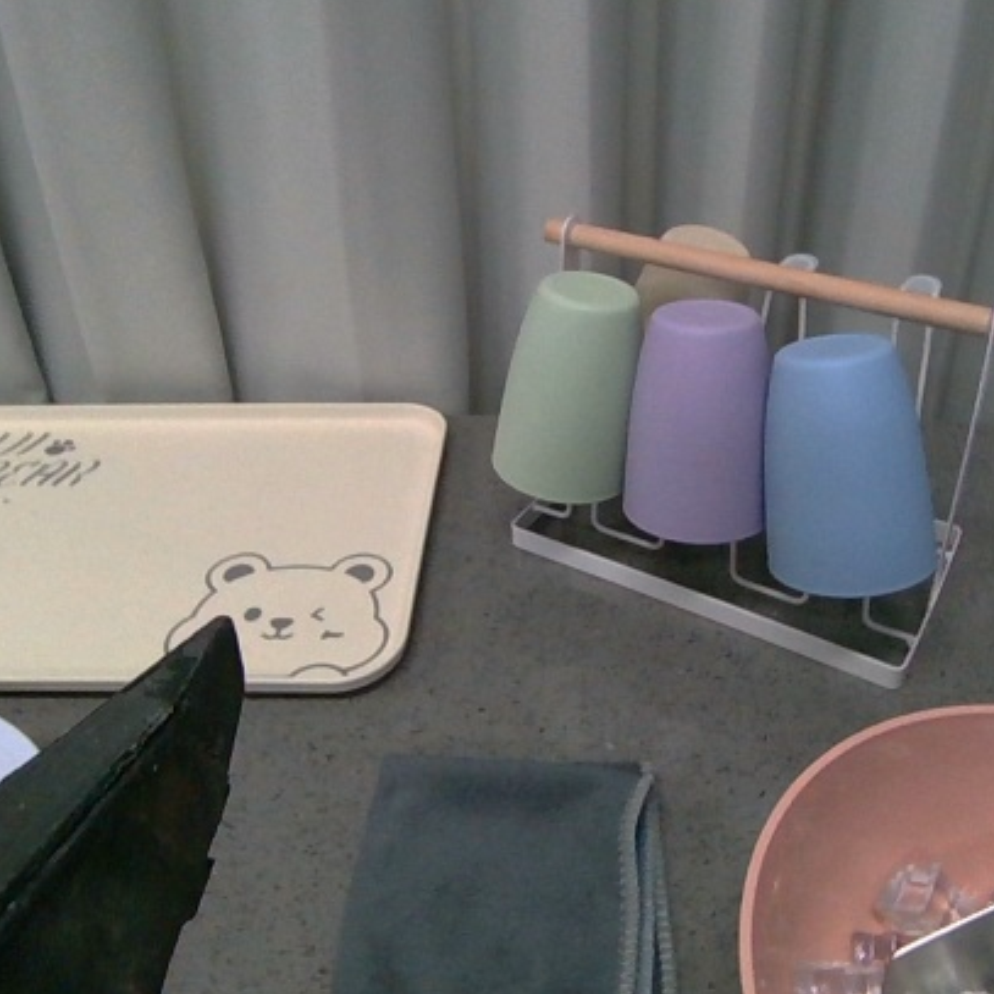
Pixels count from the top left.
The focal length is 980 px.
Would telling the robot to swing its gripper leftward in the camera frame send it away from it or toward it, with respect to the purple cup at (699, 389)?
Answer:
away from it
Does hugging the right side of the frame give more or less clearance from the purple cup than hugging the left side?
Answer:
less
